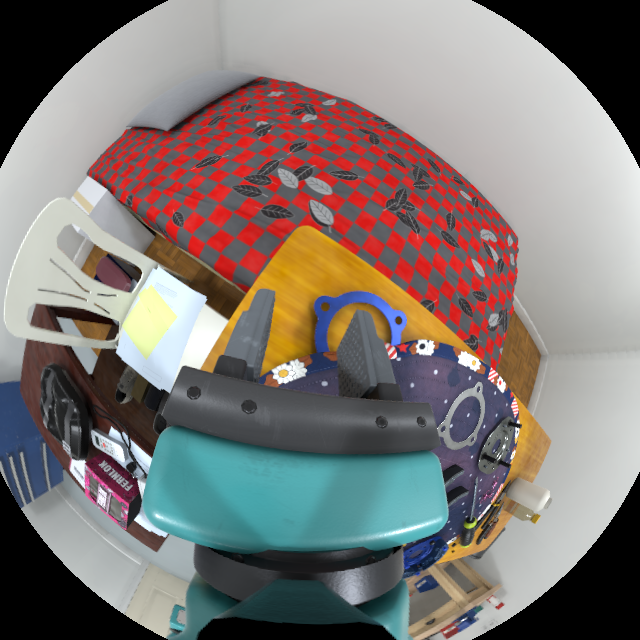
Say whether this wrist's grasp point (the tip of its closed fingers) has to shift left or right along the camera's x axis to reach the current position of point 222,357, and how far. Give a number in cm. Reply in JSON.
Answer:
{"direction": "left", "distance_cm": 3.0}

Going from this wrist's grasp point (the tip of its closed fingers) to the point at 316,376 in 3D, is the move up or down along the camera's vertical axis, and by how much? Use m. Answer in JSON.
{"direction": "down", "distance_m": 0.049}

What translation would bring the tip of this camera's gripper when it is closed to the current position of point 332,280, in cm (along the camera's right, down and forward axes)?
(1.9, -4.1, 7.6)

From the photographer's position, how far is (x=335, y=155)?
1.934ft

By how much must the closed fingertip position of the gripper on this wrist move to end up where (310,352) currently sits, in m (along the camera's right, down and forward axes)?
(-0.002, 0.028, 0.065)

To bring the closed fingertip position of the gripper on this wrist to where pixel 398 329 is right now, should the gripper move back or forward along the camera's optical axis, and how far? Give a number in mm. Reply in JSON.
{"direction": "forward", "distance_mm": 77}

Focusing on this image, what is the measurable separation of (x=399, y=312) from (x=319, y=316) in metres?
0.084

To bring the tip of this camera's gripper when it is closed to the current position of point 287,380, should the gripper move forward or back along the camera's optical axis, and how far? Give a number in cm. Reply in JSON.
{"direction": "forward", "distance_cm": 5.5}

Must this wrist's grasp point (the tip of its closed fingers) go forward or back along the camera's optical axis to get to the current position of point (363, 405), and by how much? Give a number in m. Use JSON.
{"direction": "back", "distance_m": 0.063}

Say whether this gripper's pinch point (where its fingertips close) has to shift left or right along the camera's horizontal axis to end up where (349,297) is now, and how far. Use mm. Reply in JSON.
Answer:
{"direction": "right", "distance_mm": 34}

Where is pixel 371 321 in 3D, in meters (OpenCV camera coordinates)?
(0.029, 0.001, 0.117)

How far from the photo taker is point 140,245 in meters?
0.774

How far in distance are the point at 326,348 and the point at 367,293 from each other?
0.219 ft

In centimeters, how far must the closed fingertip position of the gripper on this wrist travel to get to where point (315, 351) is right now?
7.2

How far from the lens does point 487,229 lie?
0.702 meters

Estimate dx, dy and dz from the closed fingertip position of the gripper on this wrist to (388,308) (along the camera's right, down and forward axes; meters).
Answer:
(0.075, -0.014, 0.076)

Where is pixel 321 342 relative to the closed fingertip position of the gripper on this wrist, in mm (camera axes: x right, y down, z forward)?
(8, 18, 61)

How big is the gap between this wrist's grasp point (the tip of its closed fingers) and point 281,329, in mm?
69

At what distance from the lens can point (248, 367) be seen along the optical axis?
0.250ft
